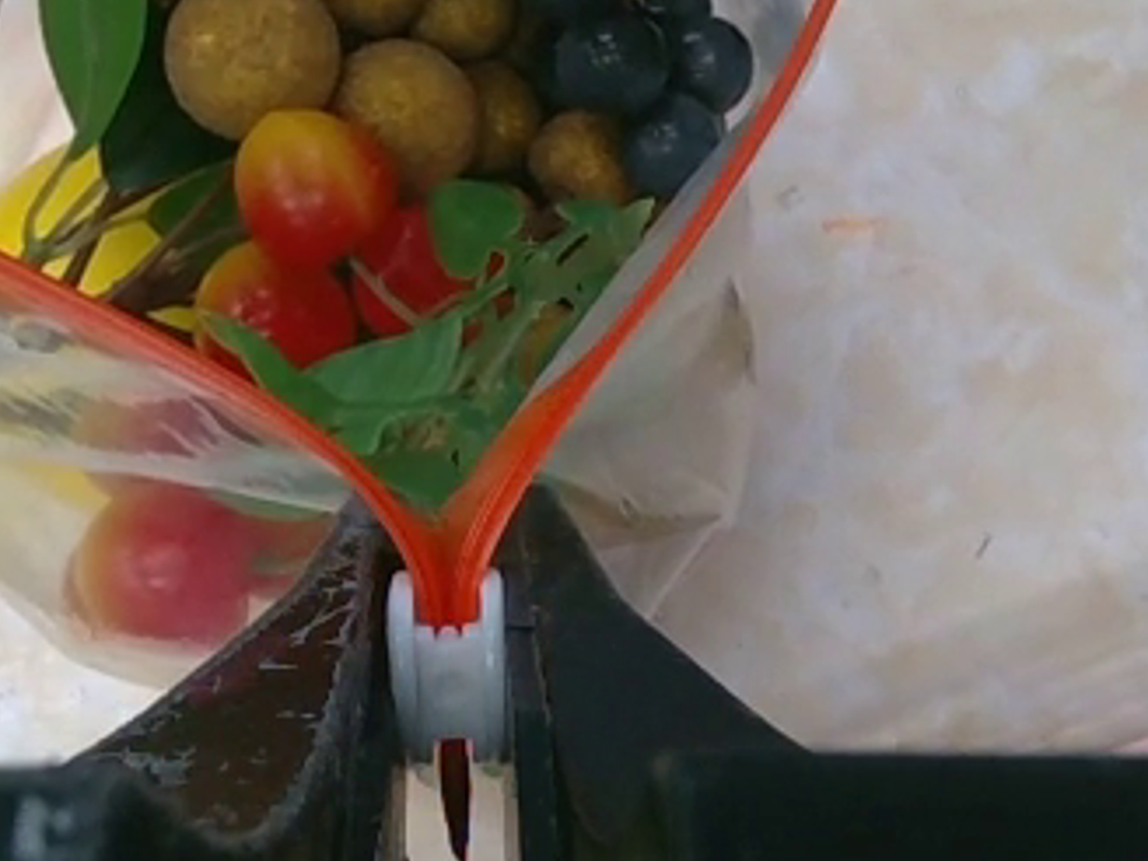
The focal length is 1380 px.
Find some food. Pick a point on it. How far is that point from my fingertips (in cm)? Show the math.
Where the fingertips would meet: pixel (469, 502), depth ~ 14.9 cm
Food: pixel (250, 50), depth ~ 20.9 cm
Ahead = object depth - fingertip depth = 20.9 - 14.9 = 6.0 cm
Right of the fingertips ~ -3.5 cm
Down from the fingertips ~ -6.0 cm
Total distance = sqrt(ahead**2 + right**2 + down**2) = sqrt(6.0**2 + (-3.5)**2 + (-6.0)**2) = 9.2 cm
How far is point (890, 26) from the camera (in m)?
0.394
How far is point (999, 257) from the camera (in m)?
0.376
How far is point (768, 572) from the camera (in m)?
0.347
